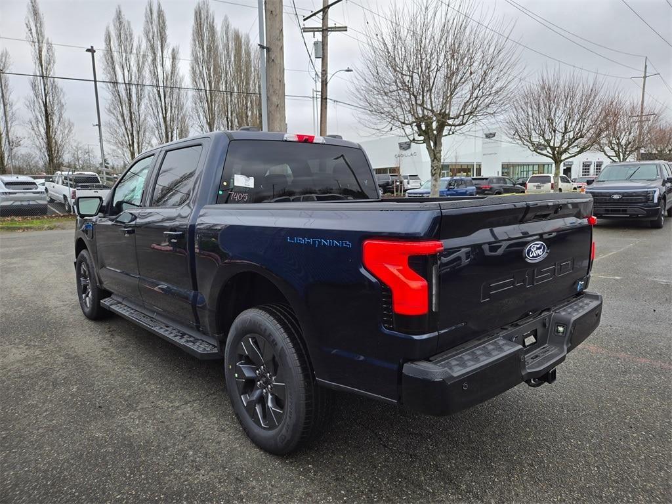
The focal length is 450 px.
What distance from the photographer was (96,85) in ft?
81.1

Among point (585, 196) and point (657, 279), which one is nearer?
point (585, 196)

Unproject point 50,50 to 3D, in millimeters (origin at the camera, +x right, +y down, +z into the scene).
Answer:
(-17400, -12286, 27312)

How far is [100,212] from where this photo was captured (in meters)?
4.61

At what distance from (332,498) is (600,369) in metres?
2.60

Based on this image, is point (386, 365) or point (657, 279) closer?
point (386, 365)

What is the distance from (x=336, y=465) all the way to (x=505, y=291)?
50.6 inches

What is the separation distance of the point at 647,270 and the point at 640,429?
225 inches

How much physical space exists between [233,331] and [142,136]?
104 feet

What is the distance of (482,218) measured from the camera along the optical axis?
6.82 ft

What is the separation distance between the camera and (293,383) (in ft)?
7.54

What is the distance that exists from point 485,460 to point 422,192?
19.1m

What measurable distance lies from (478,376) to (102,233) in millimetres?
3944

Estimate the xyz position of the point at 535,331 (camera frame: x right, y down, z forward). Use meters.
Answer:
(1.10, 0.43, 2.46)

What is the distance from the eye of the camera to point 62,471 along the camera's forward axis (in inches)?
94.6

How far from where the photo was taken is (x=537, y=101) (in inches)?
965

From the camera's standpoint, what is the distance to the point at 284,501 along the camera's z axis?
2.16m

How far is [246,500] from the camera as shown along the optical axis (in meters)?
2.17

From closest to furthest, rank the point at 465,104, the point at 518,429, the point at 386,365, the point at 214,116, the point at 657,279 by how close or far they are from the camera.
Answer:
the point at 386,365 < the point at 518,429 < the point at 657,279 < the point at 465,104 < the point at 214,116

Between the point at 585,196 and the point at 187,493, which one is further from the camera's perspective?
the point at 585,196

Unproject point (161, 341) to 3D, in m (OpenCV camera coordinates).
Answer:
(-1.73, 0.89, 4.44)

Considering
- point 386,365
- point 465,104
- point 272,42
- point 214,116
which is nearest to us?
point 386,365

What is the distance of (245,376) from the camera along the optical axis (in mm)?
2656
